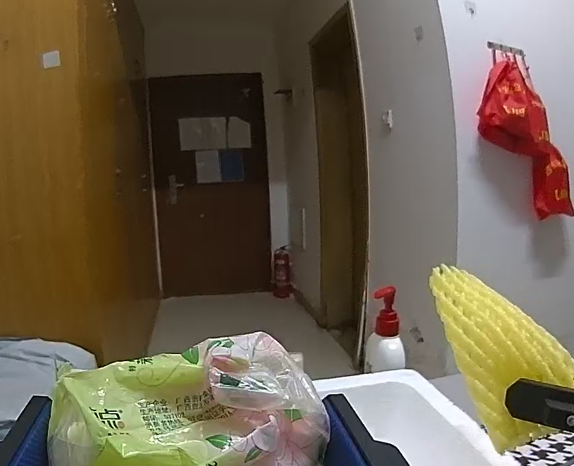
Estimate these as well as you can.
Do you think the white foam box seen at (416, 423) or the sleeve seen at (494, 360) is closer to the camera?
The sleeve.
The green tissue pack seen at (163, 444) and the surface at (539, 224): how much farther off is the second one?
1.49 m.
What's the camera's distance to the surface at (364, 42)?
2.09 m.
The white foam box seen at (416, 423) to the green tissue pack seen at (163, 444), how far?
0.27 m.
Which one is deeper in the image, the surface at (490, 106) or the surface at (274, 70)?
The surface at (274, 70).
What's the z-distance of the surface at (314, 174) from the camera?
3.12 m.
